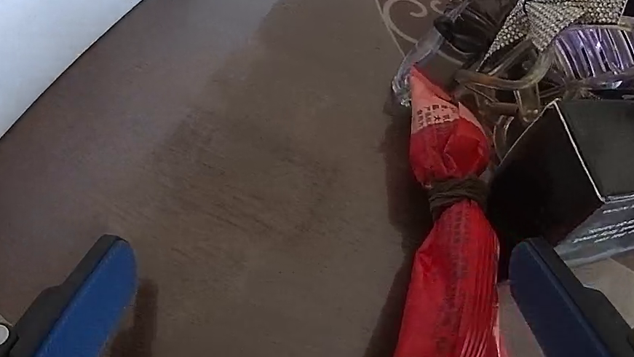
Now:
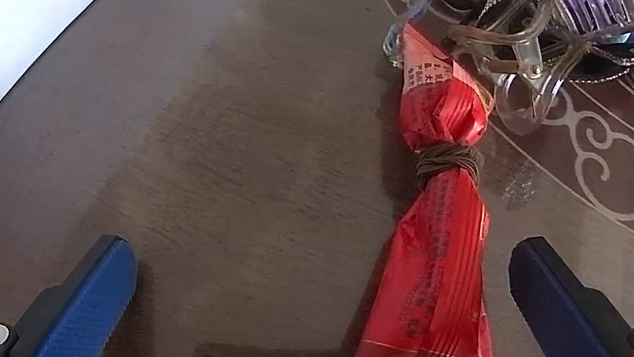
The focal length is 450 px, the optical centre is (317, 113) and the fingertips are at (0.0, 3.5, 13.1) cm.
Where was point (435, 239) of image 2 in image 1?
[454, 265]
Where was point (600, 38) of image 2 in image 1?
[595, 84]
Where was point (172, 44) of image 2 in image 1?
[190, 69]
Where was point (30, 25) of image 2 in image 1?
[55, 42]
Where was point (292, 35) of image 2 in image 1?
[305, 67]
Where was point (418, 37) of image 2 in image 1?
[426, 81]
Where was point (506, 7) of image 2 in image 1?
[509, 53]
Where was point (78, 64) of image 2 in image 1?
[98, 82]
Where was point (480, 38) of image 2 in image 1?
[484, 82]
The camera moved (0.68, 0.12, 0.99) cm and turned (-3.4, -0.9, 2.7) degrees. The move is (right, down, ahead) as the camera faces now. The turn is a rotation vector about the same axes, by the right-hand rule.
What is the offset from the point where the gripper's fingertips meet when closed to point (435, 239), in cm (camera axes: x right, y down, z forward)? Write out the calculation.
Same point in image 1: (454, 265)
Lens distortion: too large to triangulate
Depth ≈ 10.7 cm
Right of the camera ≈ 3.0 cm
Down from the camera ≈ 3.2 cm
Offset = (right, down, depth) - fingertips = (3.0, 3.2, 10.7) - (0.0, 3.5, 13.1) = (3.0, -0.3, -2.4) cm
Between the fingers? maybe
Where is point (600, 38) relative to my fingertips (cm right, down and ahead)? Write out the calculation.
Same point in image 1: (595, 84)
Lens distortion: too large to triangulate
Depth ≈ 13.6 cm
Right of the camera ≈ 10.1 cm
Down from the camera ≈ -2.7 cm
Offset = (right, down, depth) - fingertips = (10.1, -2.7, 13.6) - (0.0, 3.5, 13.1) = (10.1, -6.2, 0.5) cm
Between the fingers? no
